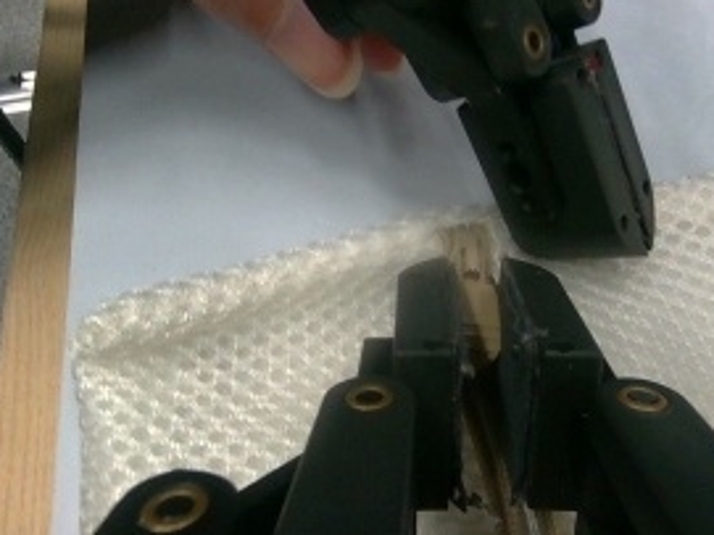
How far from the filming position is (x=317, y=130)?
0.151 metres

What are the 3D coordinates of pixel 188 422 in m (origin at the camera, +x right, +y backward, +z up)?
(-0.028, -0.099, -0.026)

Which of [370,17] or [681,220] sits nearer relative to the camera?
[370,17]

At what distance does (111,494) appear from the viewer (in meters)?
0.090

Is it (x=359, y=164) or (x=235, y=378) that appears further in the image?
(x=359, y=164)

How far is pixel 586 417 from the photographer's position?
0.069m

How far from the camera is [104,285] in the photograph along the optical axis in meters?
0.133

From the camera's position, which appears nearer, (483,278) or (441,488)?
(441,488)

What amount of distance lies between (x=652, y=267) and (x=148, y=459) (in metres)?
0.104

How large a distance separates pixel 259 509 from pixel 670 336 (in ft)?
0.296

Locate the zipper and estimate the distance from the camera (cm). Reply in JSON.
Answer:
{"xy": [470, 267], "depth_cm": 10.3}

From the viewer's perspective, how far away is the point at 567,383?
2.72 inches

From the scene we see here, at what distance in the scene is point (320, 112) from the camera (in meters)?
0.154

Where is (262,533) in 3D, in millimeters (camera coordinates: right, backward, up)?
(-10, -63, -29)

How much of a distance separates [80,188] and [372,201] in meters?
0.073

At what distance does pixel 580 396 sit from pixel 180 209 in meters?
0.106

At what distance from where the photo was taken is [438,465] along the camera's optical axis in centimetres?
7.5

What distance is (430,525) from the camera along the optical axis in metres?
0.085
